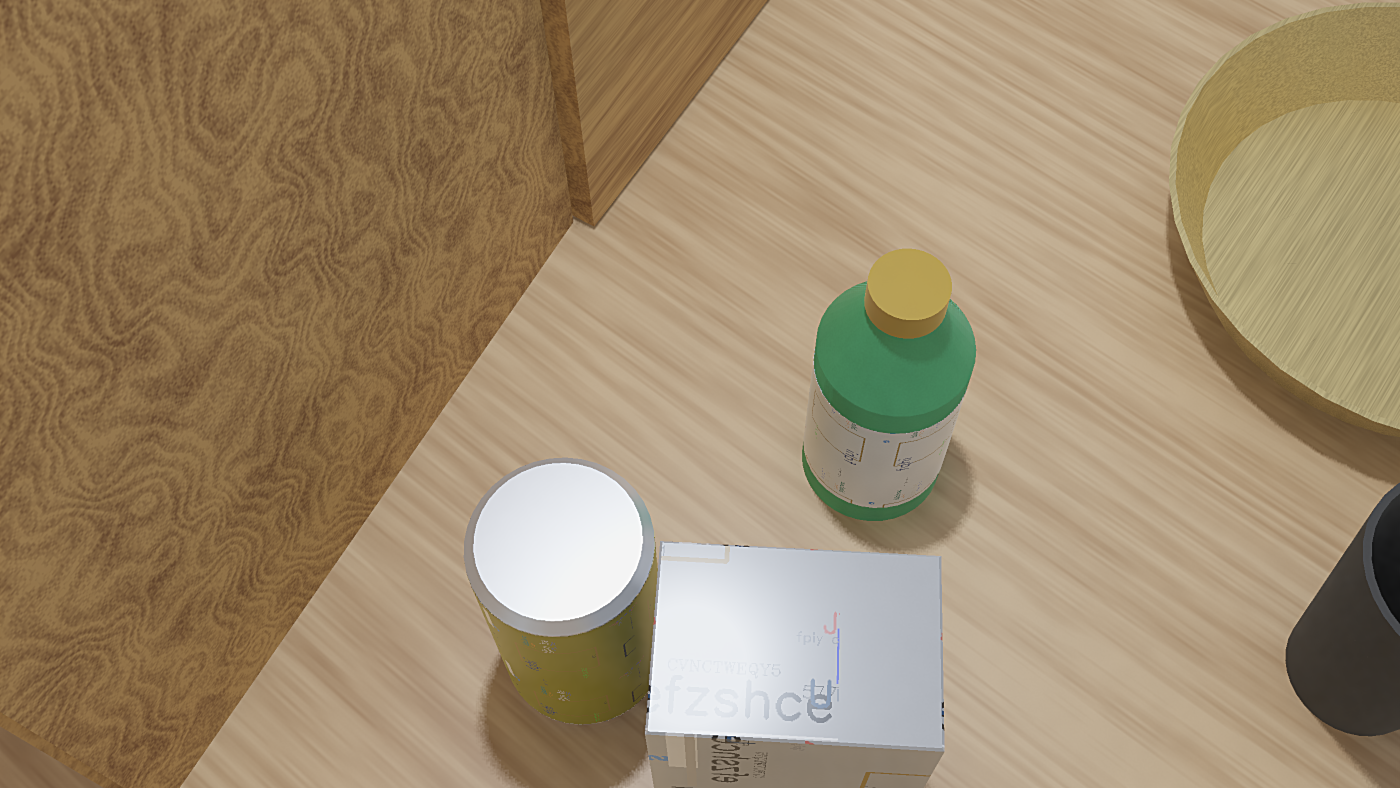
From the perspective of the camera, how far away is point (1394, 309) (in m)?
0.67

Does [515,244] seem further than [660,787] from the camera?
Yes

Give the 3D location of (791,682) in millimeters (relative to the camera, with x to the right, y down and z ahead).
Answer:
(27, 85, 429)

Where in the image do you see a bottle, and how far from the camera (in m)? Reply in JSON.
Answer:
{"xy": [886, 388], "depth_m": 0.536}

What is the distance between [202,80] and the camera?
40.2 cm

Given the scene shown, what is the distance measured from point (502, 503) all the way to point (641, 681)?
4.36 inches

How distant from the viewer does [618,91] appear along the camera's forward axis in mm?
649

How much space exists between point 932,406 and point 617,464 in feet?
0.54

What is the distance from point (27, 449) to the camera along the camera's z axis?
402 mm

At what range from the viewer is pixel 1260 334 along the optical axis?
668 millimetres

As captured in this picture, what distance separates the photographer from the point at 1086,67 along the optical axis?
74.6 cm

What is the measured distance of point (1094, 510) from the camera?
63.2 cm

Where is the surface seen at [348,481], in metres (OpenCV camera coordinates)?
(-0.145, 0.036, 0.600)

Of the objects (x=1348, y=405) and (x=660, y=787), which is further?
(x=1348, y=405)

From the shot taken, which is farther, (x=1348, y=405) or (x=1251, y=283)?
(x=1251, y=283)

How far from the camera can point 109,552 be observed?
461 mm

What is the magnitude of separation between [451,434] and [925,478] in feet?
0.69

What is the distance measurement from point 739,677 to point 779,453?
225 millimetres
